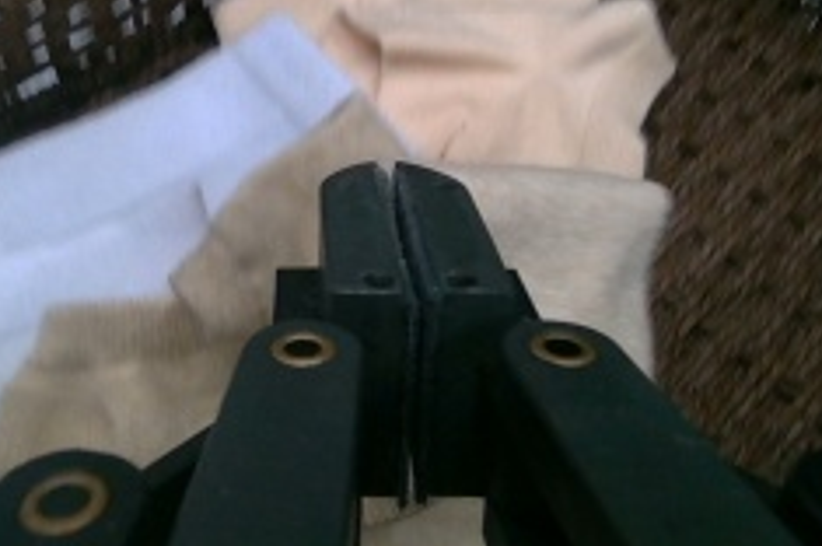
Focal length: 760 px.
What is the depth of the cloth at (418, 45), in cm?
22.9
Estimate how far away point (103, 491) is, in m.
0.057
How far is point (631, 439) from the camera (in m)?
0.060
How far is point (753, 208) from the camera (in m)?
0.216
